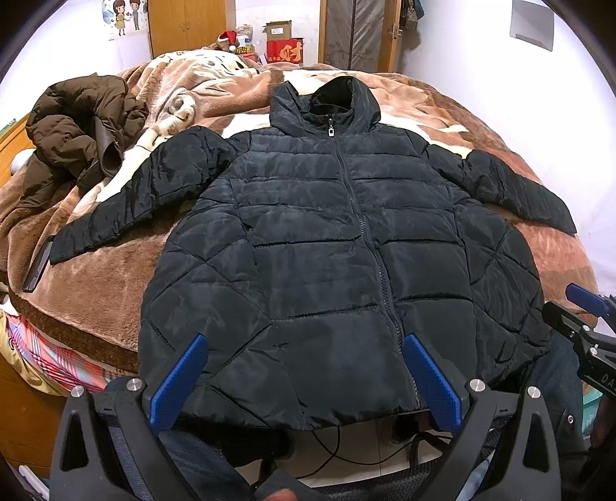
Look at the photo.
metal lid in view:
No
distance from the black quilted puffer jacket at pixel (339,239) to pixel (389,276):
7.1 cm
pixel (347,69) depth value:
230.7 cm
